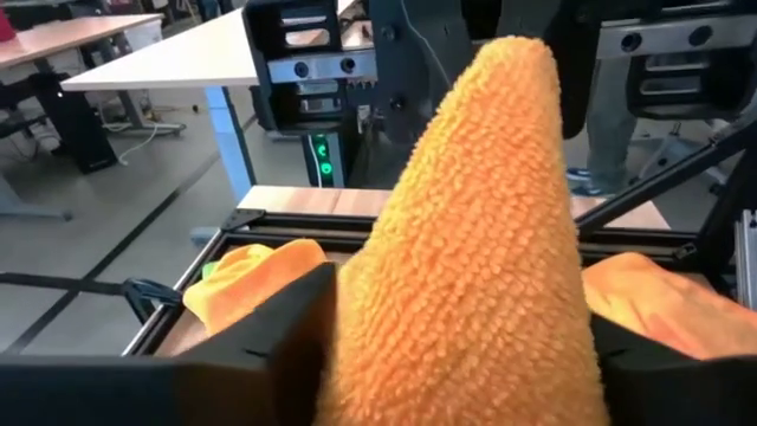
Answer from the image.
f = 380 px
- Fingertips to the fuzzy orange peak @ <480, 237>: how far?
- 47 millimetres.
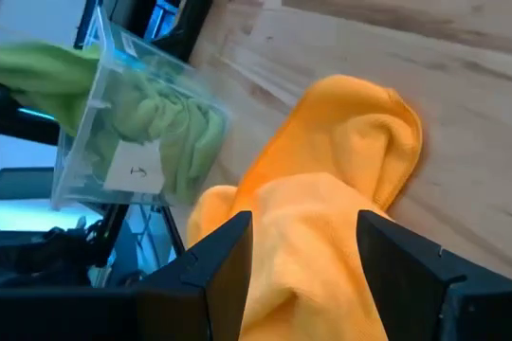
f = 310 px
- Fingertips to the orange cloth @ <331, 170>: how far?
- 129 millimetres.
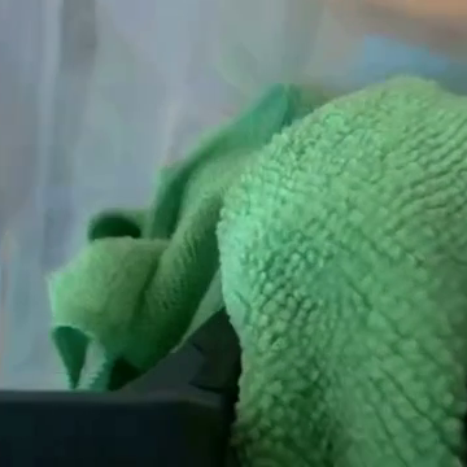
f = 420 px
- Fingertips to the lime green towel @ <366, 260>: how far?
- 46 millimetres.
